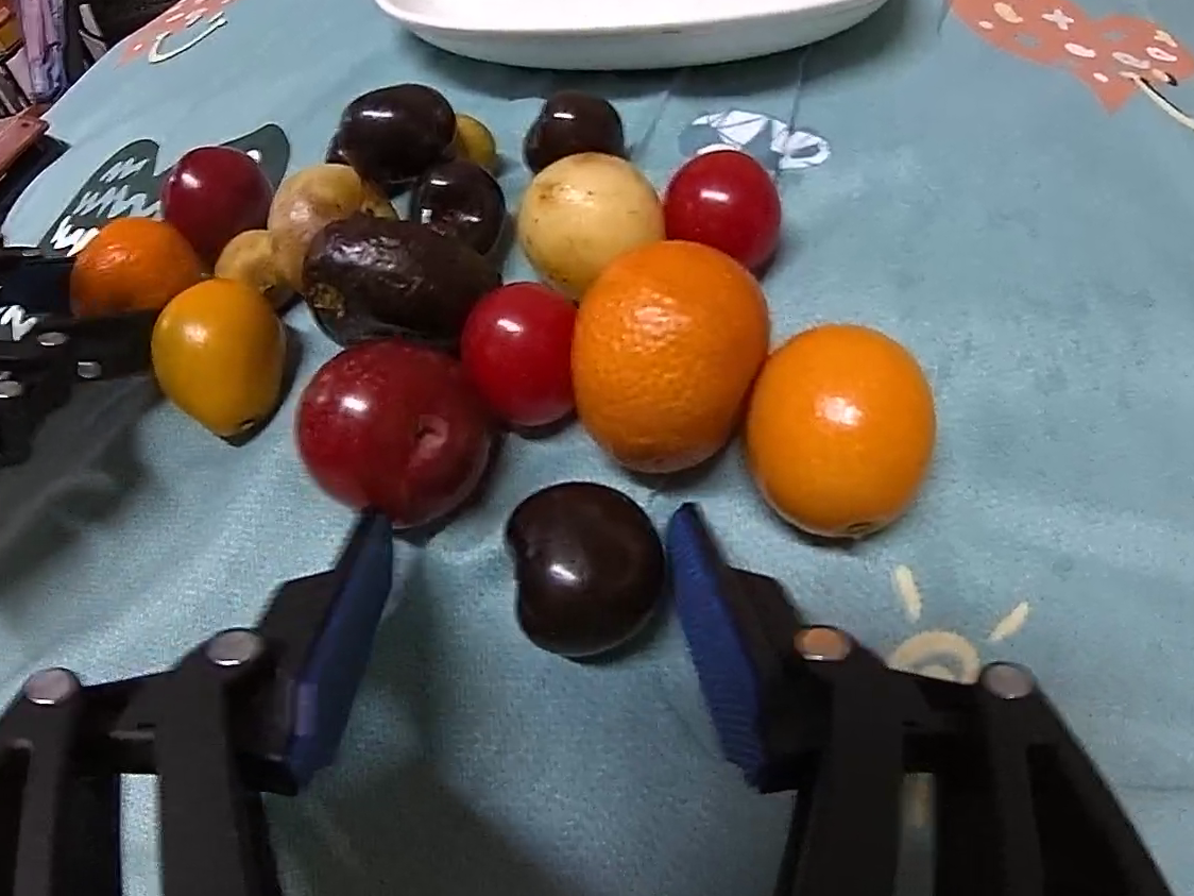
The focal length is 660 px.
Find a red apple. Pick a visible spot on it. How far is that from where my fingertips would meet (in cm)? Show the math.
Where the fingertips would meet: at (536, 536), depth ≈ 12.9 cm
Red apple: at (394, 430), depth ≈ 11.9 cm
Ahead = object depth - fingertip depth = 11.9 - 12.9 = -1.0 cm
Right of the fingertips ≈ -2.6 cm
Down from the fingertips ≈ -2.3 cm
Distance = √(ahead² + right² + down²) = √((-1.0)² + (-2.6)² + (-2.3)²) = 3.6 cm
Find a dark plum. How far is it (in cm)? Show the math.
Position in the image: (584, 569)
Edge pixels: (515, 581), (665, 558)
Span in the image = √((665 - 515)² + (581 - 558)²) = 152 px
Actual span ≈ 2.6 cm
Depth = focal length × actual span / span in the image = 660 × 2.6 / 152 = 11.3 cm
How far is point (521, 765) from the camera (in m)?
0.101
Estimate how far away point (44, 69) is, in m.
1.402
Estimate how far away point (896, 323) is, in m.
0.139
